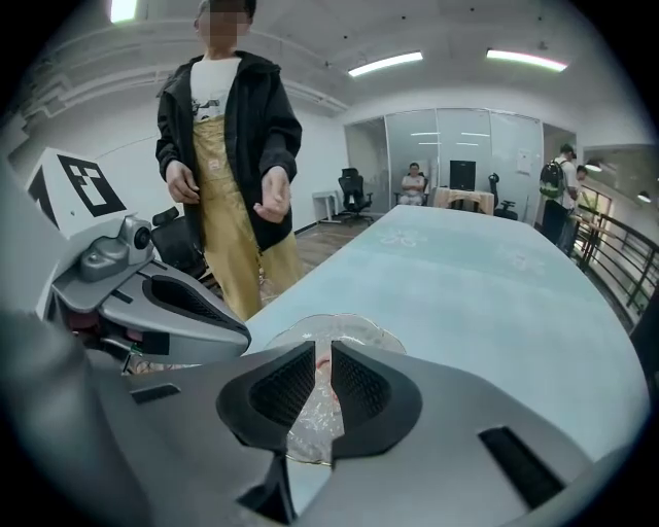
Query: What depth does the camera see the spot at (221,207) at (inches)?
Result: The camera is separated from the spot at (221,207) by 16.4 inches.
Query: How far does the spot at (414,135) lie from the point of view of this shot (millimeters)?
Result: The spot at (414,135) is at a depth of 2480 millimeters.
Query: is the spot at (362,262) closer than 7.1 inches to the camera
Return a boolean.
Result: false
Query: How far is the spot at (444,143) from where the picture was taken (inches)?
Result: The estimated depth of the spot at (444,143) from the camera is 88.8 inches.
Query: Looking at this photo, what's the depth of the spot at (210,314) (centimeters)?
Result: From where the picture was taken, the spot at (210,314) is about 10.3 centimeters away.
